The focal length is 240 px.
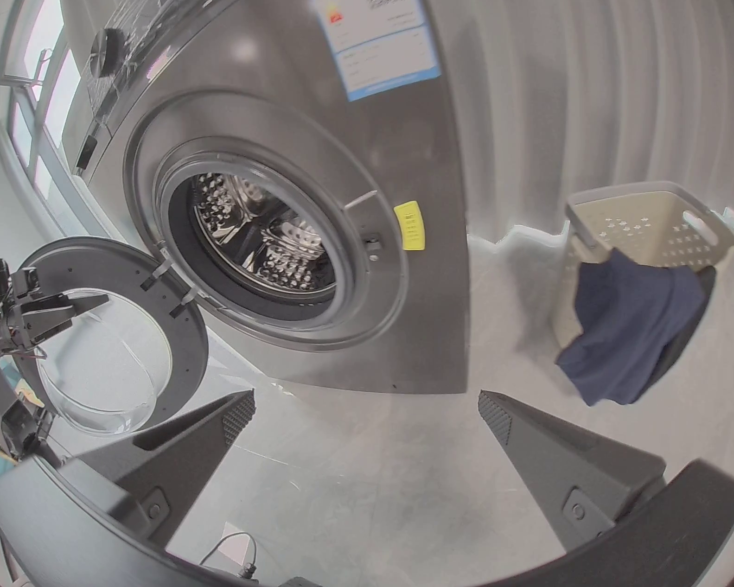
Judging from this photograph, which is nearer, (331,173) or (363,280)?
(331,173)

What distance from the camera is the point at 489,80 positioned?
42.2 cm

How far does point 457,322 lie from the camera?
0.32 meters

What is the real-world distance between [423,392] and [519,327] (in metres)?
0.32

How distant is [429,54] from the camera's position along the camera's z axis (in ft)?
0.36

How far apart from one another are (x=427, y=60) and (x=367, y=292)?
25.7 cm

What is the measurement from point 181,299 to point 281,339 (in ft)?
0.71

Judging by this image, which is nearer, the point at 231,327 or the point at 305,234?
the point at 231,327

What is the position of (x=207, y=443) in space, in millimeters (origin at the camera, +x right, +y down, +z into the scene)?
(-52, 51, 64)

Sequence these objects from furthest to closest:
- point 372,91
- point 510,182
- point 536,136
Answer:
1. point 510,182
2. point 536,136
3. point 372,91

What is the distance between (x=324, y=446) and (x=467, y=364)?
40.6 centimetres

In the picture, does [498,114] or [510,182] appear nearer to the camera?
[498,114]

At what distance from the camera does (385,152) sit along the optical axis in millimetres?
170

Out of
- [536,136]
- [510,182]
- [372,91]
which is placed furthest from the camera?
[510,182]

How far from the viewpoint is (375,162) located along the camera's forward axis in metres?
0.18

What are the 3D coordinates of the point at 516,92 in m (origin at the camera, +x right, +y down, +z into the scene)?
(0.439, -0.566, 0.483)

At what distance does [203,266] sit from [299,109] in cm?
35.8

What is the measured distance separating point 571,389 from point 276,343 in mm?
679

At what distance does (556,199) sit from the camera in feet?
2.10

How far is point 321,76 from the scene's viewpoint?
13.1 centimetres

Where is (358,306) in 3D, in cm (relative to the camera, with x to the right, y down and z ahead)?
(-1.3, 1.8, 34.6)

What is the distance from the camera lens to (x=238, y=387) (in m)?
0.75

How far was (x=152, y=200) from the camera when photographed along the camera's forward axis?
0.26 metres
